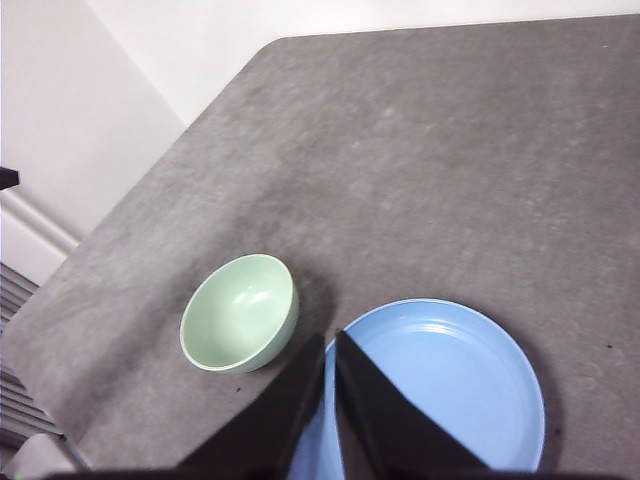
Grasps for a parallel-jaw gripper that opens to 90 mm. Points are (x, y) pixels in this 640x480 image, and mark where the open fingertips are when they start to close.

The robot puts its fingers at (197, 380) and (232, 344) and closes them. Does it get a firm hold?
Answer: Yes

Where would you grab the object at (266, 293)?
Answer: [[257, 308], [294, 266]]

